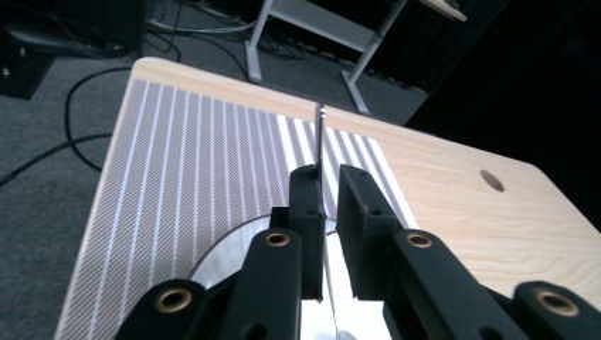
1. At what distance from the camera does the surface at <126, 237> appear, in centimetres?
20.2 centimetres.
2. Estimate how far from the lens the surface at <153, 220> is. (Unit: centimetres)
21.8 centimetres.
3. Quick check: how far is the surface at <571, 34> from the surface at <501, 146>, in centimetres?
52.8 centimetres.
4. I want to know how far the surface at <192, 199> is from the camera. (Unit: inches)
9.6 inches.
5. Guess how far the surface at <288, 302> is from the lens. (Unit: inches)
2.0 inches.
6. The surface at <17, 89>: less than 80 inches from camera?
Yep.
